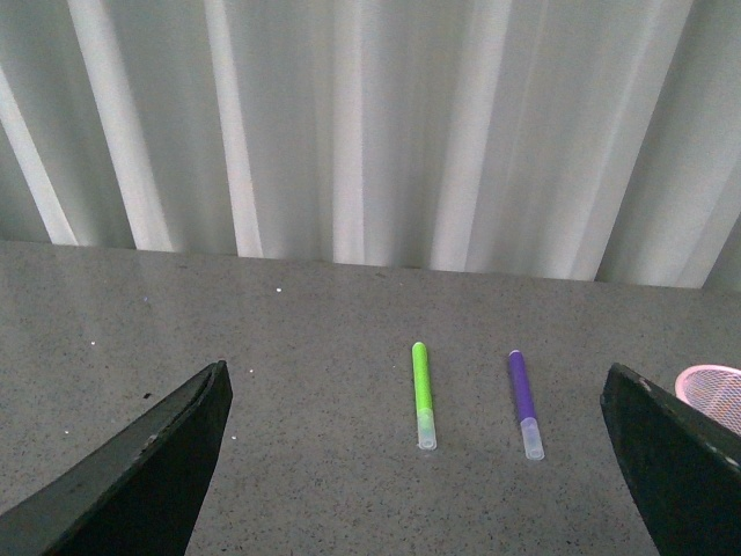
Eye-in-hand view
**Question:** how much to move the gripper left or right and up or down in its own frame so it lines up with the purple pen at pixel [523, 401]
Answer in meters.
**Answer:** right: 0.142 and down: 0.255

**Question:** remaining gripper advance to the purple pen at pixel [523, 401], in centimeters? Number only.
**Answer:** 25.6

